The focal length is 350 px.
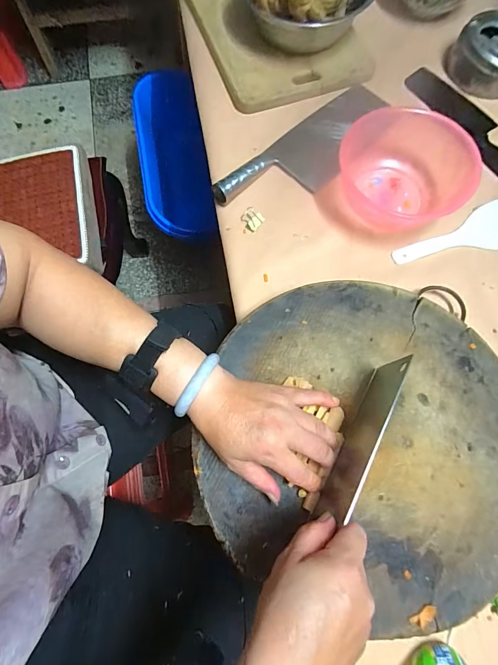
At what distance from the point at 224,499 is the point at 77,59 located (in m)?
1.86

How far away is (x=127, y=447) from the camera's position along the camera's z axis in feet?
1.50

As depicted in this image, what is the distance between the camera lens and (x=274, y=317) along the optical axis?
0.42m

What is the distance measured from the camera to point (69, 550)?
0.26 metres

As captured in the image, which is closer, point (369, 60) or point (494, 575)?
point (494, 575)

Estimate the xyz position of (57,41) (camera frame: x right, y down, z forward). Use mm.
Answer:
(-848, -1265, 1502)

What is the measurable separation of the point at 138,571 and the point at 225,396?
25.4 cm

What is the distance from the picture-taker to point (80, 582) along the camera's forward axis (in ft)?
1.20

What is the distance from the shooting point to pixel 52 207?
762 millimetres

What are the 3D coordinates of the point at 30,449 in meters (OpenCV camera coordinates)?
(-0.169, 0.090, 0.248)

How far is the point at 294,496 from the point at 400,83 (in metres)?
0.66

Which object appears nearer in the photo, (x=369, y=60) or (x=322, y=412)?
(x=322, y=412)

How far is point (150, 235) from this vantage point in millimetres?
1227

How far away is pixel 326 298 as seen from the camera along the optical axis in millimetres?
434

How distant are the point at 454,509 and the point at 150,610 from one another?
0.34 metres

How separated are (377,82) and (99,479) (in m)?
0.72

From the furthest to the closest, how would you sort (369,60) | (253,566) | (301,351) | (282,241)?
(369,60), (282,241), (301,351), (253,566)

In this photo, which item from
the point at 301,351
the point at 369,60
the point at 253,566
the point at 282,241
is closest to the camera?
the point at 253,566

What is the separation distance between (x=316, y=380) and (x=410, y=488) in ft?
0.47

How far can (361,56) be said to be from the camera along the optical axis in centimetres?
60.9

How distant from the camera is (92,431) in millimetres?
361

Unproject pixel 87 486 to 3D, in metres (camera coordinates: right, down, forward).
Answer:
(-0.169, 0.160, 0.336)

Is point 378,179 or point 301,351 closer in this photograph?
point 301,351
